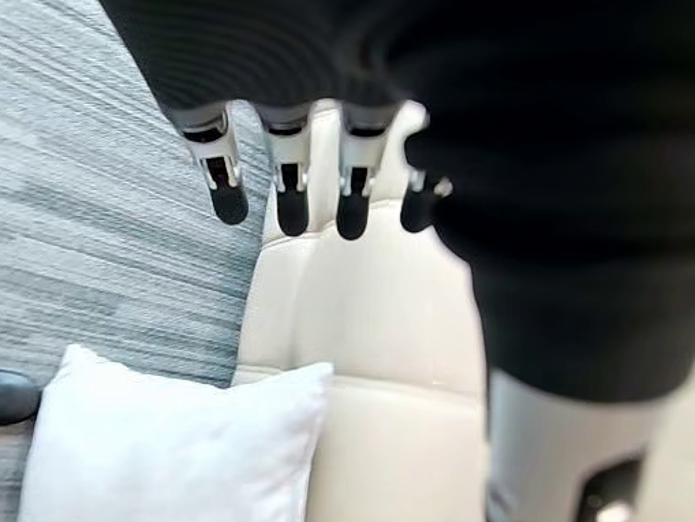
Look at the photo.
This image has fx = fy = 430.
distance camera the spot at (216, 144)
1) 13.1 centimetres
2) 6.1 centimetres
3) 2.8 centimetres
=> 1) 13.1 centimetres
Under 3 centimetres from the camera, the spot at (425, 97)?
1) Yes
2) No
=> 2) No
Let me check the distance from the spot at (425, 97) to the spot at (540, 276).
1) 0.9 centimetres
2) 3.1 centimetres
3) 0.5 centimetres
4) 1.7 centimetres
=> 2) 3.1 centimetres
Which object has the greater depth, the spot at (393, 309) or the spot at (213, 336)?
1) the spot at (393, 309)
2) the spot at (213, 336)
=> 2) the spot at (213, 336)
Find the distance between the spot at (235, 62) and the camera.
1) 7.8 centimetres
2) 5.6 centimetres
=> 1) 7.8 centimetres
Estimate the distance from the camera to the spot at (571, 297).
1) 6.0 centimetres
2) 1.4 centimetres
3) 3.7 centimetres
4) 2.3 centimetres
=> 1) 6.0 centimetres
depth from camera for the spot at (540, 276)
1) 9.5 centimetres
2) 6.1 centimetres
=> 2) 6.1 centimetres
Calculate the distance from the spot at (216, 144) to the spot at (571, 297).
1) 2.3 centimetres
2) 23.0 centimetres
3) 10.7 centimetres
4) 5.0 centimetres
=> 3) 10.7 centimetres
